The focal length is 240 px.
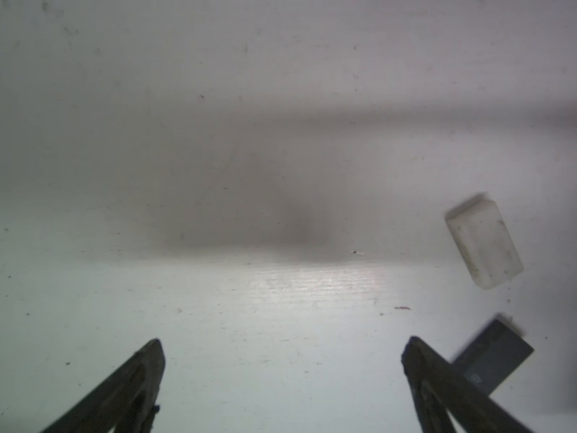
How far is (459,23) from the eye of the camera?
0.127 metres

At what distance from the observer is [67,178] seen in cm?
14.3

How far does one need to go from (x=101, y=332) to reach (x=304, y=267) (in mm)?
142

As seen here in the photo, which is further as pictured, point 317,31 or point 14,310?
point 14,310

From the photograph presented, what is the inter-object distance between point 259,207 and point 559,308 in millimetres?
199

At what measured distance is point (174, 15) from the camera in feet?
0.418

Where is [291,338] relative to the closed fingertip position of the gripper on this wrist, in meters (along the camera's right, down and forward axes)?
(0.003, 0.026, 0.066)

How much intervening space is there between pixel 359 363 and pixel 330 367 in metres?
0.020

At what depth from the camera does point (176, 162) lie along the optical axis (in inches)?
5.56

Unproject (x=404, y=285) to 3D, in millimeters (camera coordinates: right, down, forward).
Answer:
(72, 41, 154)

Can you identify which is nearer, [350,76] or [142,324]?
[350,76]

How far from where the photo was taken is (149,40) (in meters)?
0.130

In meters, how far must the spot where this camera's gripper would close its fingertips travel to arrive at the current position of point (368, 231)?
0.083

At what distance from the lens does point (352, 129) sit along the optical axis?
0.449 feet

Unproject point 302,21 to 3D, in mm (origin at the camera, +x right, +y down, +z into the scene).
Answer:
(7, -97, 127)

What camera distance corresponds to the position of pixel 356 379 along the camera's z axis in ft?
0.548

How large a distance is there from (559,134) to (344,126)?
4.72 inches

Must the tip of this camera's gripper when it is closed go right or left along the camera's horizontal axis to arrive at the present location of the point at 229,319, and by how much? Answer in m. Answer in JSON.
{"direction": "left", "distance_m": 0.038}

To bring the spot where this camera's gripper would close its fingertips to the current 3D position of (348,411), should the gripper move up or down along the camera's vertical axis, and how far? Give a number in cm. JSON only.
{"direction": "down", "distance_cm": 7.8}

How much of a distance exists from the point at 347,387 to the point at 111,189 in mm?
194

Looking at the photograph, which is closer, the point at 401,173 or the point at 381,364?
the point at 401,173

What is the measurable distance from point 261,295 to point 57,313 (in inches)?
5.35

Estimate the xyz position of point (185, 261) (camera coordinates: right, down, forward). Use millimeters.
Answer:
(-65, 27, 152)

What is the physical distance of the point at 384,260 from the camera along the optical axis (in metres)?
0.151

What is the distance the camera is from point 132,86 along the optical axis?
0.439ft
